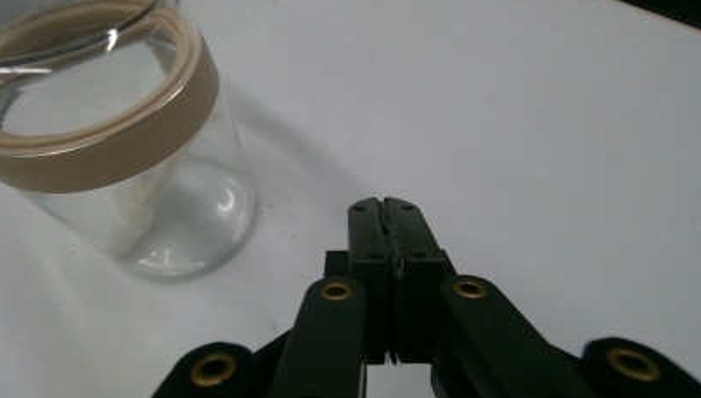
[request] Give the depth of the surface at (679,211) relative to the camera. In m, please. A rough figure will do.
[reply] Around 0.19 meters.
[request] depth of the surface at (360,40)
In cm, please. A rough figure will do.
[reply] Estimated at 27 centimeters.
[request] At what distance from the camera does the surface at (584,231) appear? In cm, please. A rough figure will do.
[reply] About 18 centimeters from the camera.
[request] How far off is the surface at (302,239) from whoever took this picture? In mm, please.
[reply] It's roughly 185 millimeters from the lens.
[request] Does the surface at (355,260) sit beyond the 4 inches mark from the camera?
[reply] no
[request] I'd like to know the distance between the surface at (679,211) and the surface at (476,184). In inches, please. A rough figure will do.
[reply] Just about 4 inches.
